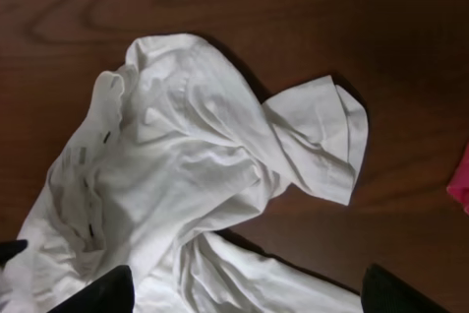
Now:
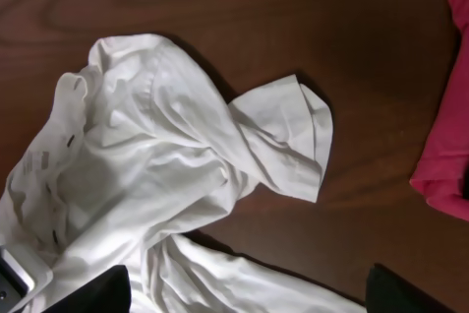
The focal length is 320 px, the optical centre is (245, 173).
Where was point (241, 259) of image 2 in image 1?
[272, 260]
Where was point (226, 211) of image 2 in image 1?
[258, 210]
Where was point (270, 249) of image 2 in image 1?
[300, 250]
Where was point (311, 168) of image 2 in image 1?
[344, 171]
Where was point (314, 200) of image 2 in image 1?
[346, 203]
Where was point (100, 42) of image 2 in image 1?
[138, 42]
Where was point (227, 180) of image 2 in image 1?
[260, 179]
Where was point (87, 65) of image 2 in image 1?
[124, 64]
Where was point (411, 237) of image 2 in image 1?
[447, 245]
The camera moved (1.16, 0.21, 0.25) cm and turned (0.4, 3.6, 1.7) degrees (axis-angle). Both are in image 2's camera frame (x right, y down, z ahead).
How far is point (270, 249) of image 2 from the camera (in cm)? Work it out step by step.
Match in image 1: (300, 250)
Lens distortion: small
Without the rotation = (300, 250) rotated by (-0.4, -3.6, -1.7) degrees = (282, 250)
Parallax in x = 282 - 270 = 12 px
Pixels from centre = 282 - 245 = 37 px
Depth = (focal length × move right - pixels from centre × move ahead) / parallax = (320 × 1.16 - 37 × 0.25) / 12 = (371.2 - 9.25) / 12 = 361.95 / 12 = 30.2 cm
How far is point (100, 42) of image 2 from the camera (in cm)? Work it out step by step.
Match in image 1: (138, 42)
Lens distortion: small
Without the rotation = (138, 42) rotated by (-0.4, -3.6, -1.7) degrees = (112, 45)
Parallax in x = 112 - 100 = 12 px
Pixels from centre = 112 - 245 = -133 px
Depth = (focal length × move right - pixels from centre × move ahead) / parallax = (320 × 1.16 - (-133) × 0.25) / 12 = (371.2 - (-33.25)) / 12 = 404.45 / 12 = 33.7 cm
